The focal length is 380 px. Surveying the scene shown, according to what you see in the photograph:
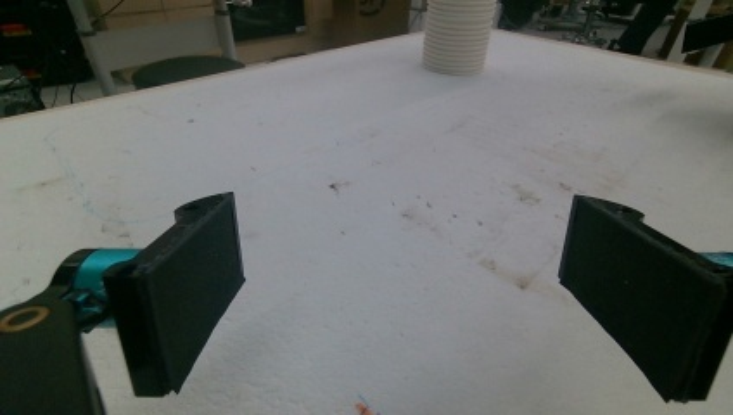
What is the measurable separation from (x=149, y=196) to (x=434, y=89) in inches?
10.99

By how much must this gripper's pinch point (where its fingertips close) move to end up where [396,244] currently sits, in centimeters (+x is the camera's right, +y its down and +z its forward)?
(0.5, 1.1, 7.4)

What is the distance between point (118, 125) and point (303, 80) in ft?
0.577

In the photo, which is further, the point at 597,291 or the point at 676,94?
the point at 676,94

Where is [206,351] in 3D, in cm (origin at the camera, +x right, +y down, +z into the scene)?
(-5.9, 5.3, 13.7)

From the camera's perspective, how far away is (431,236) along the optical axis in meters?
0.194

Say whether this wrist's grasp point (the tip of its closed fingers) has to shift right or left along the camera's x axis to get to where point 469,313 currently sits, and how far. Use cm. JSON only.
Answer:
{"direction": "right", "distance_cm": 3.3}

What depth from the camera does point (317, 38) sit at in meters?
2.310

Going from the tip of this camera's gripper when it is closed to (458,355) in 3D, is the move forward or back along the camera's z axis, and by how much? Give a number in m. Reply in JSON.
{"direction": "forward", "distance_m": 0.025}

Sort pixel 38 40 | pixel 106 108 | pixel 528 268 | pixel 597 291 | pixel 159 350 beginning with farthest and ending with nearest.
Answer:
pixel 38 40 > pixel 106 108 > pixel 528 268 > pixel 597 291 > pixel 159 350

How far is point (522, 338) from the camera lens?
0.478ft

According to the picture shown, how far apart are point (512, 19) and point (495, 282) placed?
3.763m

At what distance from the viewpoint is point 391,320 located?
15.1 centimetres

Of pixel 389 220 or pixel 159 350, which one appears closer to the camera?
pixel 159 350

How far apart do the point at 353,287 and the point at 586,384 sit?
94mm

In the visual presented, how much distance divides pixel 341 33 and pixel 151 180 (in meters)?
2.237

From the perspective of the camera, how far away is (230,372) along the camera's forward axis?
0.429ft

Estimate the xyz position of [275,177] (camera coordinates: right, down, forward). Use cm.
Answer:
(-5.8, -1.9, 23.8)

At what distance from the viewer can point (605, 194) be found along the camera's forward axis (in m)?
0.231

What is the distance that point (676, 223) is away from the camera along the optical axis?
20.8cm

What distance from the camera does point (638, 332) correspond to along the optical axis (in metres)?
0.075

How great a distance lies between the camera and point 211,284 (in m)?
0.083

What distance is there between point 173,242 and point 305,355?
81 mm

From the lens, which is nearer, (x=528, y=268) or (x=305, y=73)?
(x=528, y=268)

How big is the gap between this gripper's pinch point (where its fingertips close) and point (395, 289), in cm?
5.8

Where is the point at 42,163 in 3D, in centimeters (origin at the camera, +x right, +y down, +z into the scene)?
(-21.4, -2.9, 24.6)

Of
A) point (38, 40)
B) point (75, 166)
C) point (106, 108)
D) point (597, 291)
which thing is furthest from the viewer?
point (38, 40)
